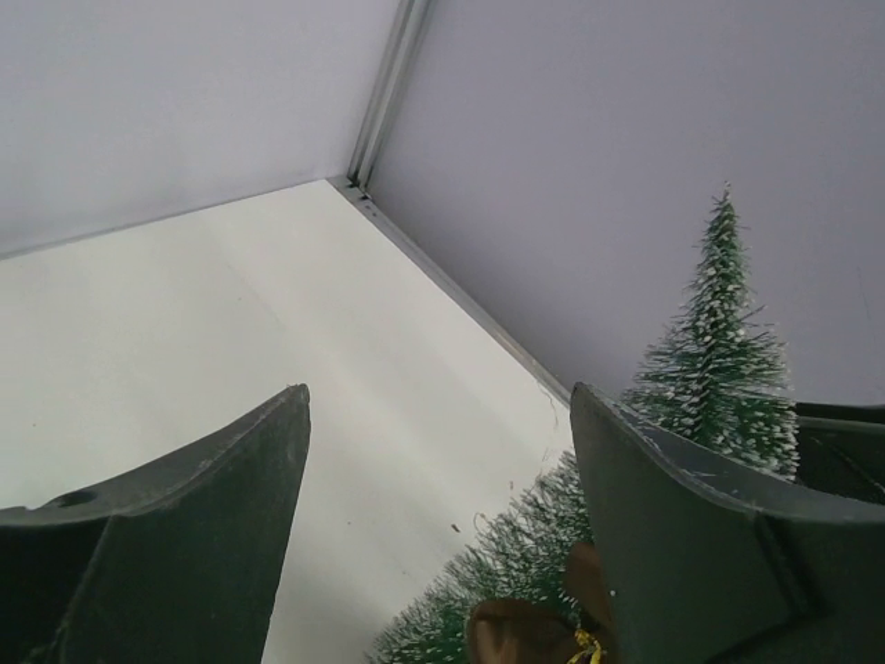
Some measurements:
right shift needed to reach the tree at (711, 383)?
Yes.

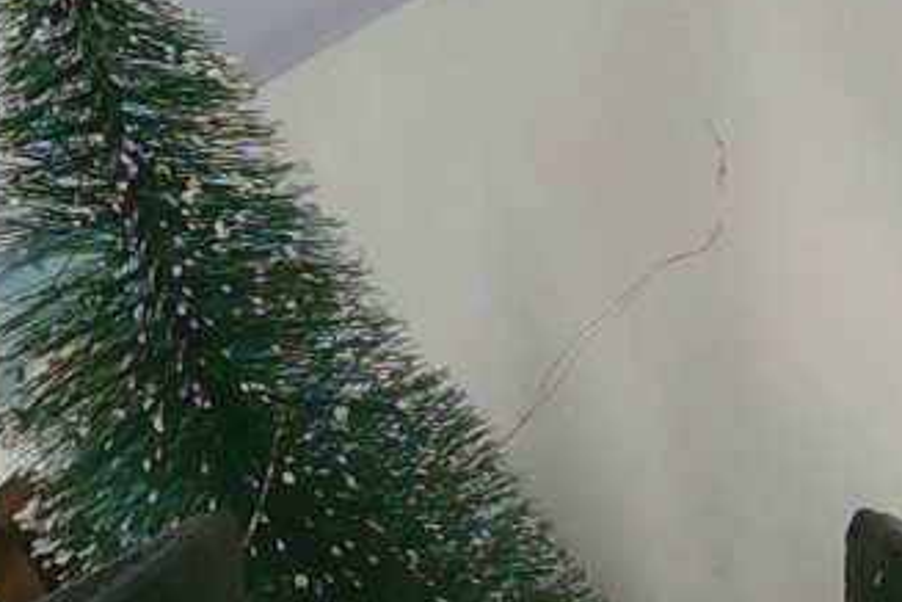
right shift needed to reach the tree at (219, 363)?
No.

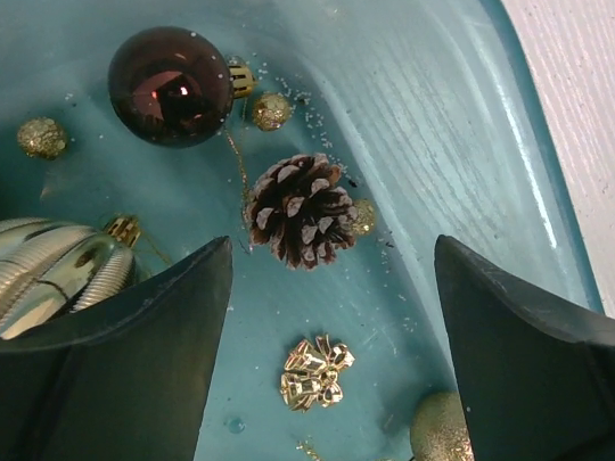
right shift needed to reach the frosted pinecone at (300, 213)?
No.

